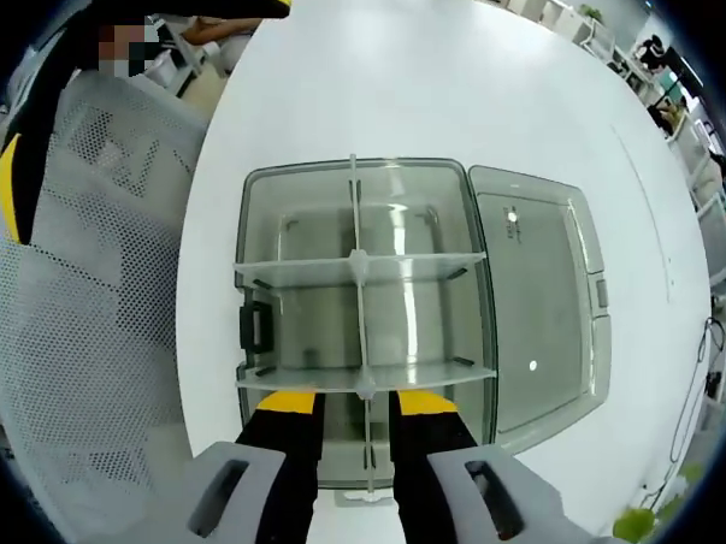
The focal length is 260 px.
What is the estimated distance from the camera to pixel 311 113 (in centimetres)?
18.6

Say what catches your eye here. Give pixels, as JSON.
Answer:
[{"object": "open clear plastic box", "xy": [273, 210]}, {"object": "mesh chair", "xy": [105, 282]}]

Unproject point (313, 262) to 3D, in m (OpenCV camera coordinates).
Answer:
(-0.020, -0.004, 0.103)

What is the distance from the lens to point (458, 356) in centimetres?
13.5

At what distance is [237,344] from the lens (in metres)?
0.146

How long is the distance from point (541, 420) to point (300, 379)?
0.142m

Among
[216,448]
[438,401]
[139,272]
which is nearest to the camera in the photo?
[216,448]

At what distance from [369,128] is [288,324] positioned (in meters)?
0.159

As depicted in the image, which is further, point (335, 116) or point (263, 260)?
point (335, 116)

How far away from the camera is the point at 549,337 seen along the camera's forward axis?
119 millimetres

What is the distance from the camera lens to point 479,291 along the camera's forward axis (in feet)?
0.387

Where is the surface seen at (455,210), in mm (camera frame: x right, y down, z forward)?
(53, -36, 137)

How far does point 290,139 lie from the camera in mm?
179

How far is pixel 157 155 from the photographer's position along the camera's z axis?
156mm

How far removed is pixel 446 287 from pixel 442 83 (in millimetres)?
207

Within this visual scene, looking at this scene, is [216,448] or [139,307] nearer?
[216,448]

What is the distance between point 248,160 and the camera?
0.176 m

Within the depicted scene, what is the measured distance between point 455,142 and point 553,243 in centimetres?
11.0
